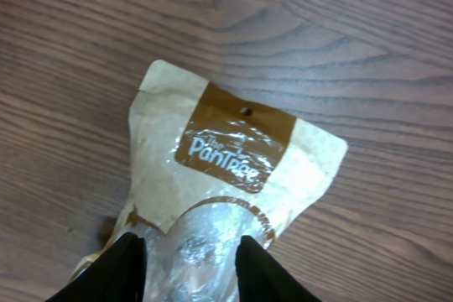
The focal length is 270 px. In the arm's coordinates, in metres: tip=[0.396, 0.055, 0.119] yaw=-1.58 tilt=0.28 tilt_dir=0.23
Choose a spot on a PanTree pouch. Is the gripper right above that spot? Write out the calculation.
PanTree pouch: at (235, 164)
Spot straight below the gripper: (197, 174)
Gap right in the picture ≈ 0.026 m
Gap up in the picture ≈ 0.007 m
Picture right, in the arm's axes = (cos(yaw), sin(yaw)) = (cos(-1.58), sin(-1.58)) = (-0.009, -1.000)
Picture up, in the arm's axes = (-sin(yaw), cos(yaw)) = (1.000, -0.009)
Move = gap right × picture right + gap up × picture up = 0.026 × (-0.009, -1.000) + 0.007 × (1.000, -0.009) = (0.007, -0.026) m
New position = tip + move = (0.396, 0.055) + (0.007, -0.026) = (0.403, 0.029) m
Distance to move = √(0.007² + (-0.026)²) = 0.027 m
Lined up (within 0.02 m)? 0.027 ≥ 0.02, so no
